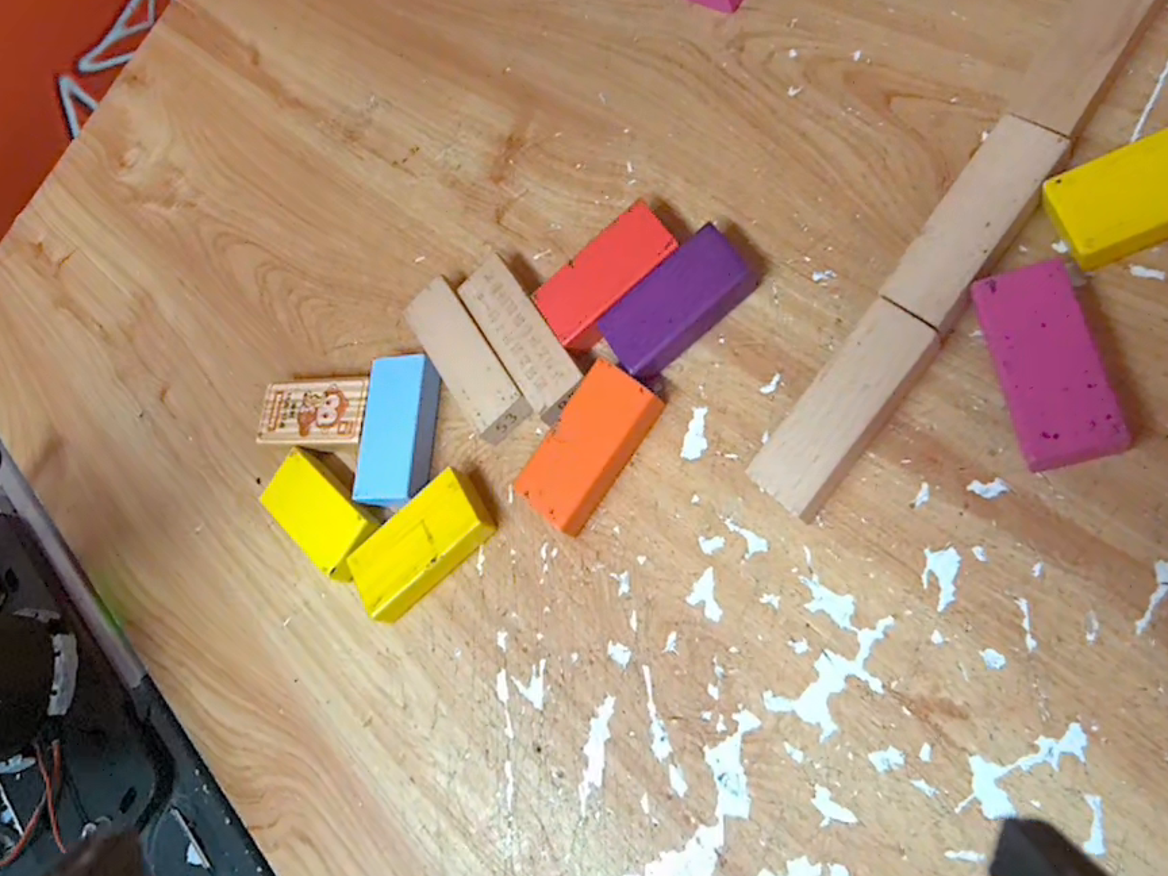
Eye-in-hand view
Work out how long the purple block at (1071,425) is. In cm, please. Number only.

6.1

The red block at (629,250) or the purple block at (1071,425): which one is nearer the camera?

purple block

